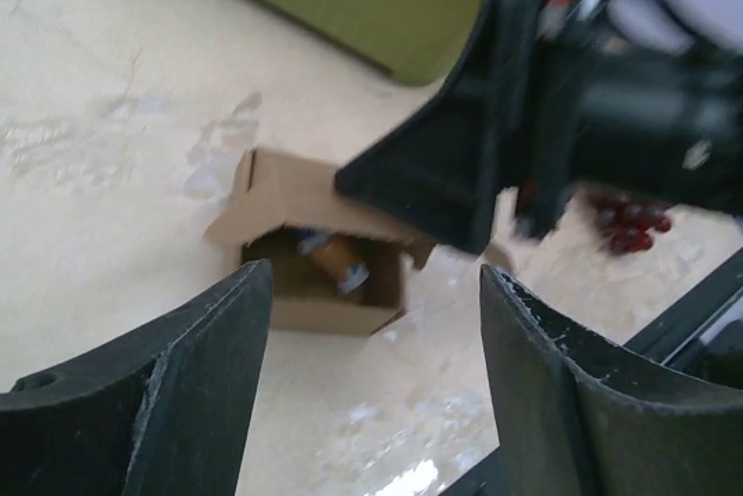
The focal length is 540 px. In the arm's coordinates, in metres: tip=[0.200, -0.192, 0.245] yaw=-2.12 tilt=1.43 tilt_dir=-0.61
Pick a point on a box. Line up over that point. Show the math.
Box: at (282, 191)
Spot straight below the gripper: (229, 416)
Error right in the image ≈ -0.014 m, ignoring height (the point only appears right of the landing spot because of the viewpoint)
Error up in the image ≈ 0.069 m
Image right, in the arm's axes = (cos(yaw), sin(yaw)) = (cos(-2.12), sin(-2.12)) = (-0.522, -0.853)
Image up, in the arm's axes = (-sin(yaw), cos(yaw)) = (0.853, -0.522)
Move = error right × image right + error up × image up = -0.014 × (-0.522, -0.853) + 0.069 × (0.853, -0.522) = (0.066, -0.024) m
Goal = tip + move = (0.200, -0.192) + (0.066, -0.024) = (0.266, -0.216) m
Length of the move = √(0.066² + (-0.024)²) = 0.070 m
Lined up before the move (within 0.02 m)? 0.070 ≥ 0.02, so no
